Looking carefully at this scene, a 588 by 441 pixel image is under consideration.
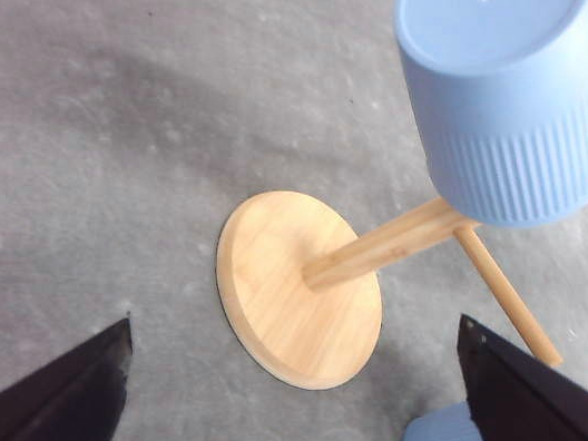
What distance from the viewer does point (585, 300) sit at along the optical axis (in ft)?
2.36

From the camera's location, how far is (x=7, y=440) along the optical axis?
7.8cm

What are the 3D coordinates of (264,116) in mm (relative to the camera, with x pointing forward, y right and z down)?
(451, -26, -93)

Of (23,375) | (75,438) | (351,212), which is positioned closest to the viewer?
(75,438)

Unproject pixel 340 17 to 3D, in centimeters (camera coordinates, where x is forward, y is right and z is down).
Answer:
(61.5, 5.6, -24.9)

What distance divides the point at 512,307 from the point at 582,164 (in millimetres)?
96

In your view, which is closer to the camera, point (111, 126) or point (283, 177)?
point (111, 126)

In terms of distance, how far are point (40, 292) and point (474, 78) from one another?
241mm

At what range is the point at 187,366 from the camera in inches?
12.20

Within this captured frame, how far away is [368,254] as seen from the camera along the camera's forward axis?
0.34 meters

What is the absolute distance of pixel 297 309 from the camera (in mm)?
367

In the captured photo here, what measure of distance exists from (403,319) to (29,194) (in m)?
0.32

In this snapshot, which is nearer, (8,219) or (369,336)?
(8,219)

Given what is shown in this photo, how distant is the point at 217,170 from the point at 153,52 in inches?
4.23

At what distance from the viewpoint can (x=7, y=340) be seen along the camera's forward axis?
257mm

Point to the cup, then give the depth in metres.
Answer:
[503, 79], 0.156 metres

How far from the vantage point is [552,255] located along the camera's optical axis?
717mm

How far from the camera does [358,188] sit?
0.49 metres
